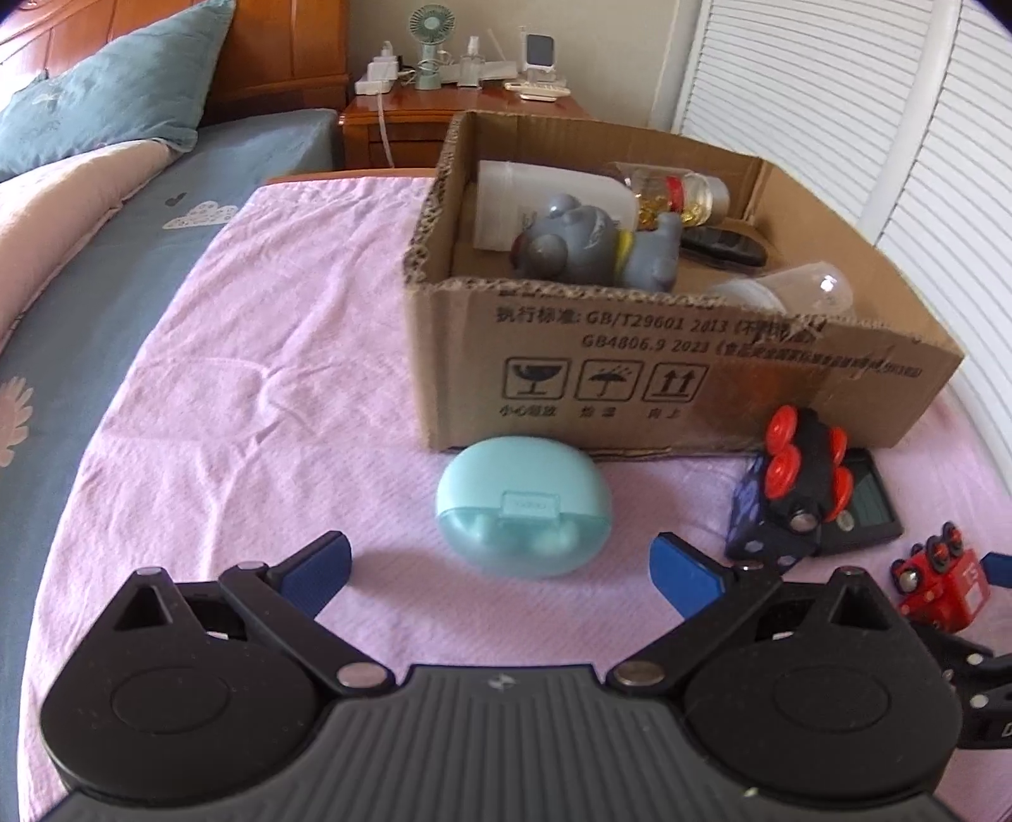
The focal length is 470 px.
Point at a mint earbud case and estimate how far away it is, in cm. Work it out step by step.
Pixel: (524, 509)
Opposite edges: (436, 507), (610, 507)
Size in the image = 610 - 436 = 174 px
Physical size ~ 5.7 cm
Depth = focal length * physical size / size in the image = 470 * 5.7 / 174 = 15.4 cm
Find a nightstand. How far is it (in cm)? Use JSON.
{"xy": [456, 102], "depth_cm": 74.1}
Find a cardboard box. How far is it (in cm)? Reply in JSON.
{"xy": [633, 374], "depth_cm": 14.7}
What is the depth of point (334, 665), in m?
0.062
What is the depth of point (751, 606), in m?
0.074
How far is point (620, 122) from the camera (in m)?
1.068
